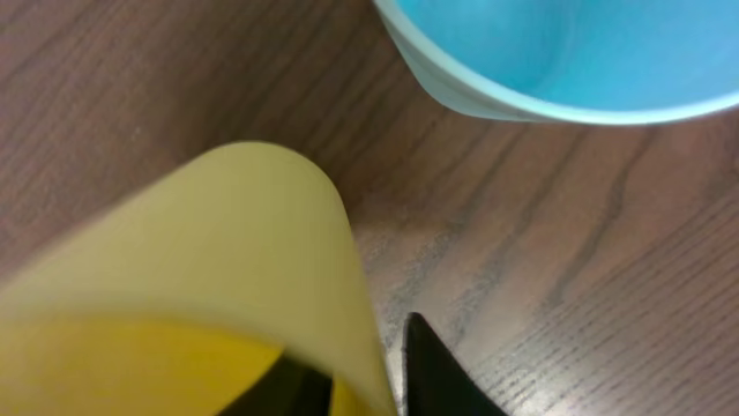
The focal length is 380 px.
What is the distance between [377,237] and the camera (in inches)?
5.40

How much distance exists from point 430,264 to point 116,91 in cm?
13.5

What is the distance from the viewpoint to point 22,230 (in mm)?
152

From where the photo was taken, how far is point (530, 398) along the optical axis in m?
0.14

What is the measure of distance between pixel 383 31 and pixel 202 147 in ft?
0.26

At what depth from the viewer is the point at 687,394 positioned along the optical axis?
0.436ft

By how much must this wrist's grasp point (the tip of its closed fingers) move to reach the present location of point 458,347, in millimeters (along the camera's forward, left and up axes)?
(44, -35, -17)

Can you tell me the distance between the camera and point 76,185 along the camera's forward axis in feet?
0.48

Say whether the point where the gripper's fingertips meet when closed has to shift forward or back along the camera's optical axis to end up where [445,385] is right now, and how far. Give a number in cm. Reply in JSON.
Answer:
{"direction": "back", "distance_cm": 3.3}

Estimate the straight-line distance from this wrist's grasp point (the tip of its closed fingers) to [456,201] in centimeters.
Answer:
6.2

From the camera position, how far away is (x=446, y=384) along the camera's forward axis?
0.204 feet

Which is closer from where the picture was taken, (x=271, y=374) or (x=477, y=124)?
(x=271, y=374)

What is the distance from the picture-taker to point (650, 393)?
0.13 m

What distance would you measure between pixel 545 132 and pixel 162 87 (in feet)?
0.46

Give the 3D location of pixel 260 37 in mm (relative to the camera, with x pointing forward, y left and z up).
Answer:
(133, 38, 60)

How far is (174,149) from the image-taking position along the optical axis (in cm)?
14.1

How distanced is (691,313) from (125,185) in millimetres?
213

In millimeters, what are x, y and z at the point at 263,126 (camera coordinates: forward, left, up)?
(137, 37, 29)

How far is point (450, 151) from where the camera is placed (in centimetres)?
13.1

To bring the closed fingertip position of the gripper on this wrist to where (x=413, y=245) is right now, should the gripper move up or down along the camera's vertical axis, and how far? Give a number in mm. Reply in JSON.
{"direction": "up", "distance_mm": 21}

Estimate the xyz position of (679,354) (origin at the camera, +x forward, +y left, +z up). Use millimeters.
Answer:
(132, -111, -52)

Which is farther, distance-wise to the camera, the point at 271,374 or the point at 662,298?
the point at 662,298

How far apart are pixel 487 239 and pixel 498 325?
32mm

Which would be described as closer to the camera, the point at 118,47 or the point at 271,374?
the point at 271,374

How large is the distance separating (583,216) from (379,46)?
9.2 cm
